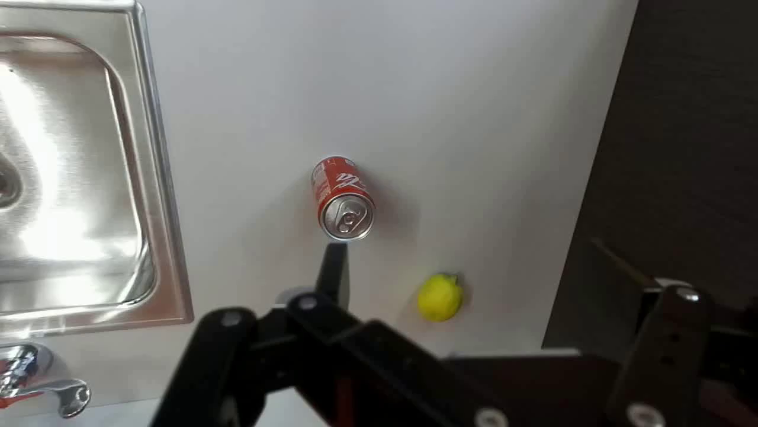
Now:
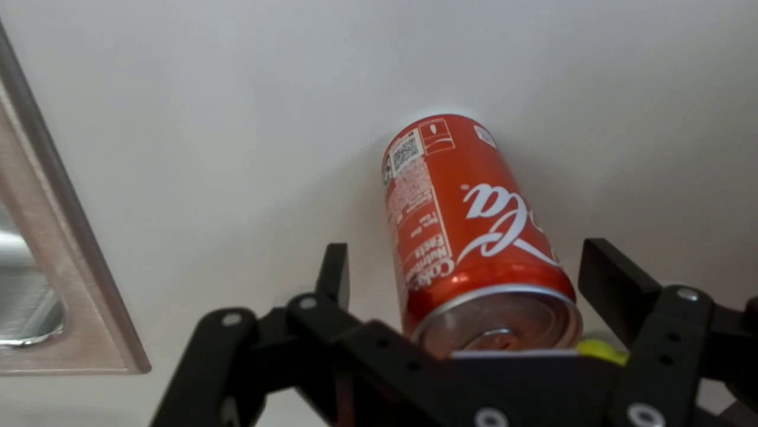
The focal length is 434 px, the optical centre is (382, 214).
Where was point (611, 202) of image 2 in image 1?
[413, 194]
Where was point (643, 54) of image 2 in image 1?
[401, 131]
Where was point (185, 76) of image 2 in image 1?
[228, 153]
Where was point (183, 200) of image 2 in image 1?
[222, 208]
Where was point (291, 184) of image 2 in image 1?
[270, 196]
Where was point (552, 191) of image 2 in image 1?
[385, 190]
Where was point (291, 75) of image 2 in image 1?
[268, 149]
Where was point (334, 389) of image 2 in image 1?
on the gripper
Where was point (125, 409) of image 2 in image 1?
[173, 358]
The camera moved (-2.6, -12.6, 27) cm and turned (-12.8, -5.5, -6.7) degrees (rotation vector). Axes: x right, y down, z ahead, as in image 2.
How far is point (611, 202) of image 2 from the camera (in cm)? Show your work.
In image 1: (413, 194)
Lens distortion: small
Corrected for the turn = (413, 194) rotated by (12.8, 5.5, 6.7) degrees = (465, 100)
Disparity in x = 465 - 611 = -146 px
Pixels from centre = 465 - 382 = 83 px
Depth = (focal length * move right - pixels from centre * move ahead) / disparity = (434 * (-2.6) - 83 * 27) / (-146) = (-1128.4 - 2241) / (-146) = -3369.4 / (-146) = 23.1 cm
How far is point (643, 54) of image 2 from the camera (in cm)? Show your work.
In image 1: (401, 131)
Lens distortion: small
Corrected for the turn = (401, 131) rotated by (12.8, 5.5, 6.7) degrees = (462, 29)
Disparity in x = 462 - 643 = -181 px
Pixels from centre = 462 - 382 = 80 px
Depth = (focal length * move right - pixels from centre * move ahead) / disparity = (434 * (-2.6) - 80 * 27) / (-181) = (-1128.4 - 2160) / (-181) = -3288.4 / (-181) = 18.2 cm
